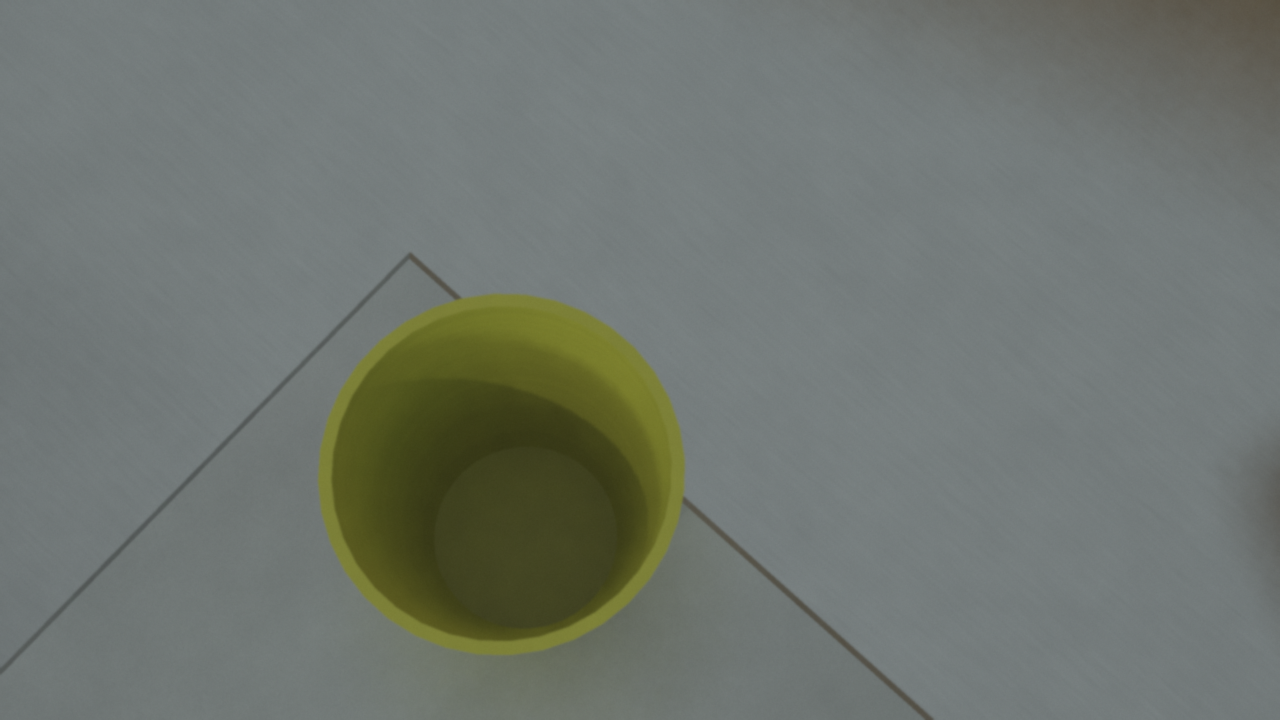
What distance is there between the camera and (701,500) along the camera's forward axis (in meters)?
1.372

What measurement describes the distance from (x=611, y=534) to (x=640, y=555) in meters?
0.081

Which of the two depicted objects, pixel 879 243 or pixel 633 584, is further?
pixel 879 243

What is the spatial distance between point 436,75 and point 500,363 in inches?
41.55

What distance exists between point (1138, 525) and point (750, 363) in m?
0.325

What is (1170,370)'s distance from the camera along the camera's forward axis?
140.2cm

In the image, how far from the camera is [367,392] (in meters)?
0.402

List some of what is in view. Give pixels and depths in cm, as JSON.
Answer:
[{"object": "cup", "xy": [501, 474], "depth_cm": 49.5}]

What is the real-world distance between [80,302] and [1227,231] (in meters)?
0.920

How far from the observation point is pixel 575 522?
0.492 metres

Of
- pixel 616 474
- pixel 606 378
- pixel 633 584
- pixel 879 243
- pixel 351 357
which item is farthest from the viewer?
pixel 879 243

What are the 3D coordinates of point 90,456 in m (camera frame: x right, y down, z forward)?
(-0.427, 0.075, 1.375)

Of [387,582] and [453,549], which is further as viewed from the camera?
[453,549]

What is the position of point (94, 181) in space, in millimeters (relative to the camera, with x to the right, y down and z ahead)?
(-440, -144, 1429)

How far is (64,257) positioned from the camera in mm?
1413

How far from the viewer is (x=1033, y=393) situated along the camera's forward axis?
1396 millimetres

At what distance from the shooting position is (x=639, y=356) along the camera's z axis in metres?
0.397

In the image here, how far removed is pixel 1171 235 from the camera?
56.24 inches
